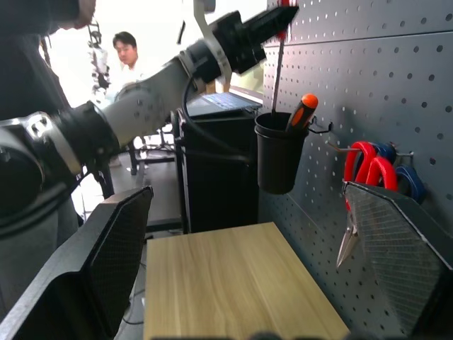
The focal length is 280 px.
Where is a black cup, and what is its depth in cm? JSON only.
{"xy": [277, 151], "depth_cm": 40.2}
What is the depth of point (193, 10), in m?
0.267
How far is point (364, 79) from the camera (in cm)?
32.5
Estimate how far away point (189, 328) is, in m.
0.401
